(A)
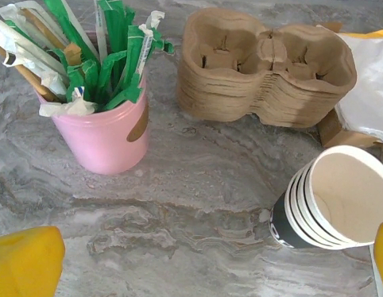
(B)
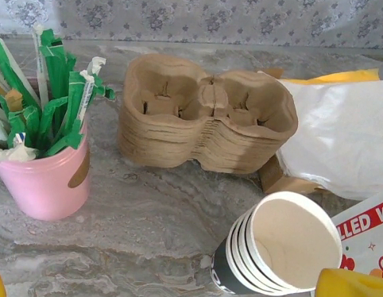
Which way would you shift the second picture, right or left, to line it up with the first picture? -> right
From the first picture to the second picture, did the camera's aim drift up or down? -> up
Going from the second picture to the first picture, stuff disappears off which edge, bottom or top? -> top
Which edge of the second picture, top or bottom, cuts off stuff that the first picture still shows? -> bottom
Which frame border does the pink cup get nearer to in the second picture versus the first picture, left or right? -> left
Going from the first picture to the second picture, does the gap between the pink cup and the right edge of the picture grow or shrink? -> grow
